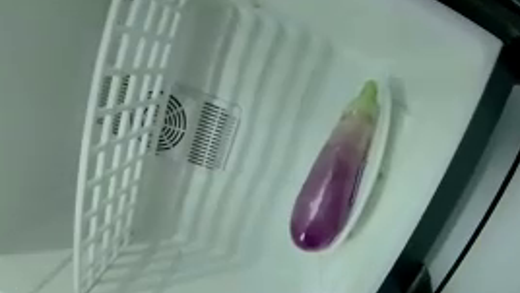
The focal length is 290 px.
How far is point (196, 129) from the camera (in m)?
0.379
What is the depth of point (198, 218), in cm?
41.9
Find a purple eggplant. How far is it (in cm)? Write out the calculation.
Location: (334, 189)
Opposite edges: (306, 249), (373, 81)
Span in pixels = √((373 − 306)² + (249 − 81)²) = 181 px
Actual span ≈ 17.4 cm
Distance = focal length × actual span / span in pixels = 290 × 17.4 / 181 = 27.9 cm
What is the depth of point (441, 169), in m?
0.183
